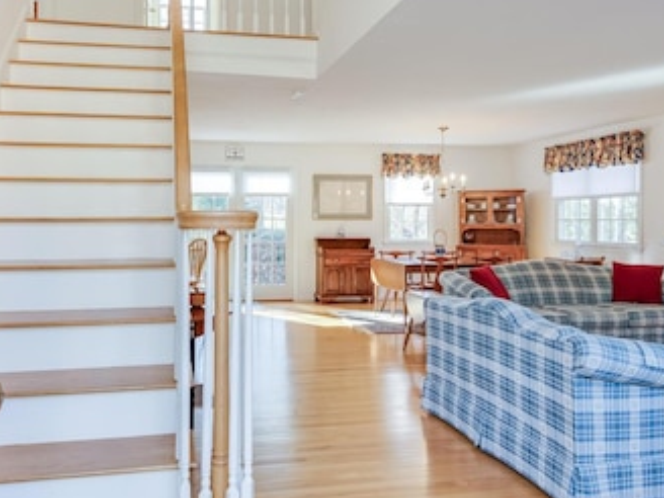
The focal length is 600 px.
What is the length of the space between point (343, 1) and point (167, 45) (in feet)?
4.17

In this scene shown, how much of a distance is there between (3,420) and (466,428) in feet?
7.94

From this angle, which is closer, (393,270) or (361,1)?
(361,1)

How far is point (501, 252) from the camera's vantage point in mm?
8979

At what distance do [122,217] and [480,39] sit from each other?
2.58m

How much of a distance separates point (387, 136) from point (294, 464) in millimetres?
6184

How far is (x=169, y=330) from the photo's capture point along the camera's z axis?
7.30 feet

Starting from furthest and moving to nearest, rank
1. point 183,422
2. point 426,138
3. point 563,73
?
point 426,138
point 563,73
point 183,422

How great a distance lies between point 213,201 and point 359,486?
6256 mm

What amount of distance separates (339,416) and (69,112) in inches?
95.7

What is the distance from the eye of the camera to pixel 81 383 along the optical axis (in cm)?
198

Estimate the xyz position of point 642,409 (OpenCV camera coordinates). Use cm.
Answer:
(128, 67, 268)

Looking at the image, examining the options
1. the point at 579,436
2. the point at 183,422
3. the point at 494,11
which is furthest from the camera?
the point at 494,11

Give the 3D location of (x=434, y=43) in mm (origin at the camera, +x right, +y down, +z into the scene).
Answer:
(656, -1356, 4007)

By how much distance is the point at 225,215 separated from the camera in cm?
171

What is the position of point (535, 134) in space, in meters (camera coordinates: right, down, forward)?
(2.74, -1.58, 8.53)

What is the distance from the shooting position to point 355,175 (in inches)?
362

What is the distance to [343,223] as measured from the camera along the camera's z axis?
912 cm

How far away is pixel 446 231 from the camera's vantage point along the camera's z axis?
9.57 m

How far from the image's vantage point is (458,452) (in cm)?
325

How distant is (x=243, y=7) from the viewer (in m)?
6.27

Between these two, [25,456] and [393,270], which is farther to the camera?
[393,270]

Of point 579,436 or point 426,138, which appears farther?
point 426,138
